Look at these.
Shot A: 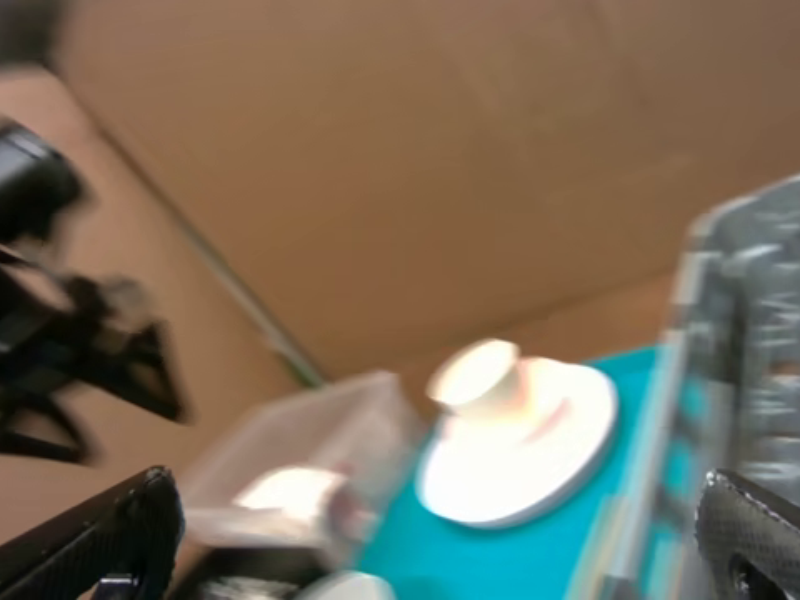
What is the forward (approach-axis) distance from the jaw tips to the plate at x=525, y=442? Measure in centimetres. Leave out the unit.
26.4
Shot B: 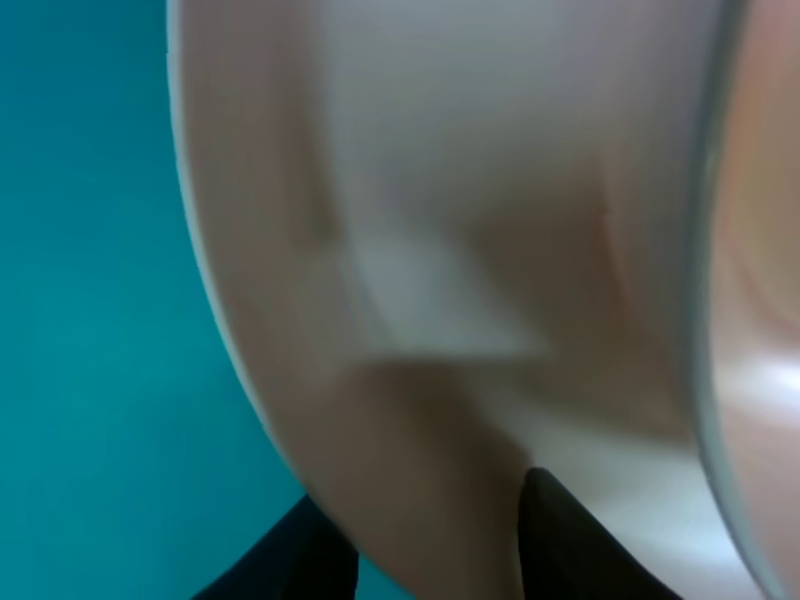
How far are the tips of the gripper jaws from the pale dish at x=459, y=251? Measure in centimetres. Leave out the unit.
4.3
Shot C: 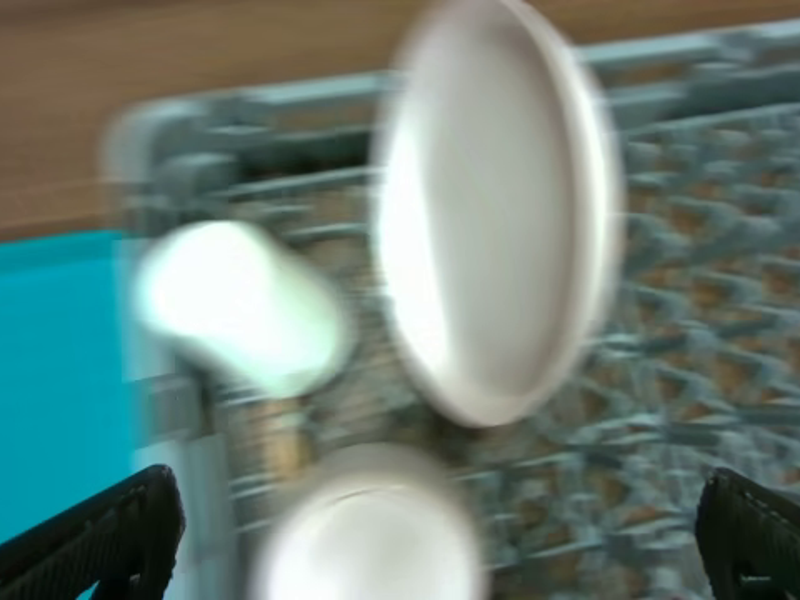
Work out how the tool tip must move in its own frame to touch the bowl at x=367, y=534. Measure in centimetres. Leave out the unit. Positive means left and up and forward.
[3.1, -12.1, 10.0]
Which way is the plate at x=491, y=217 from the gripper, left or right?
right
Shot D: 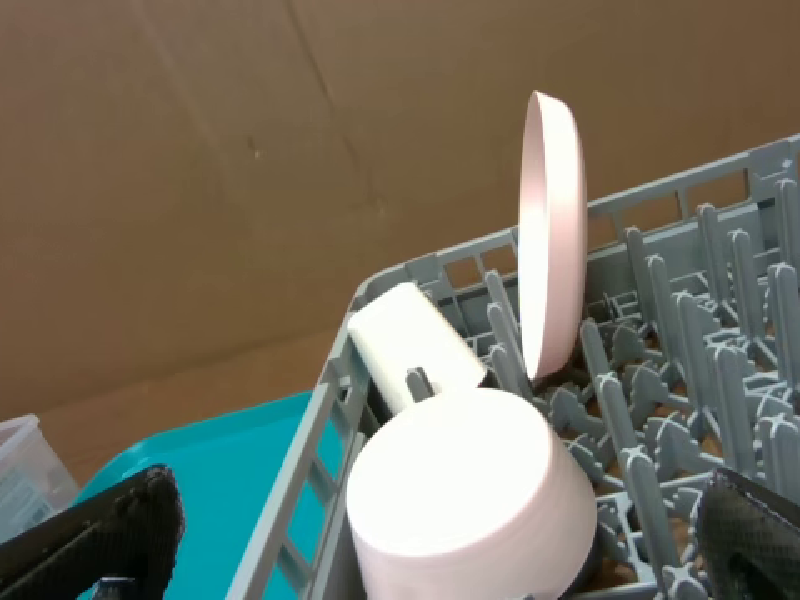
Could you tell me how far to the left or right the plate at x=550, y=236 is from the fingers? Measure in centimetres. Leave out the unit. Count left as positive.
-5.6
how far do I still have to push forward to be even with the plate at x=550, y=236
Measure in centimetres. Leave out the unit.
18.8
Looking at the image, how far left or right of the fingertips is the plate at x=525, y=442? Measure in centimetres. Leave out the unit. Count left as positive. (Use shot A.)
-6.7
